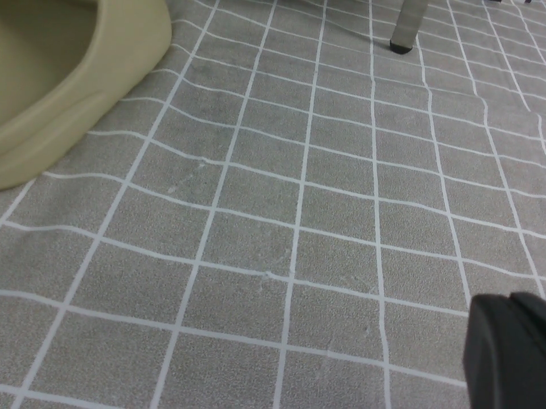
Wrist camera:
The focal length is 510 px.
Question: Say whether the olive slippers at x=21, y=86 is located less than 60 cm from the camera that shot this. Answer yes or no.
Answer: yes

